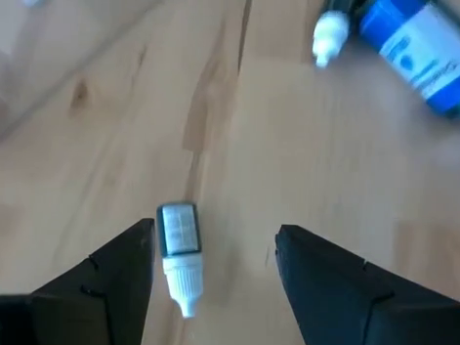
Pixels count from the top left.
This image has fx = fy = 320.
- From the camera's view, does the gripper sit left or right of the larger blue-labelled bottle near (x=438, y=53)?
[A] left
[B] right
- A
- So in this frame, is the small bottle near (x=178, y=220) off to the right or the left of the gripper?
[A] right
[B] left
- B
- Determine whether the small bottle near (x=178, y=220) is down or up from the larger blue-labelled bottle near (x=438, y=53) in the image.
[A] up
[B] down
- B
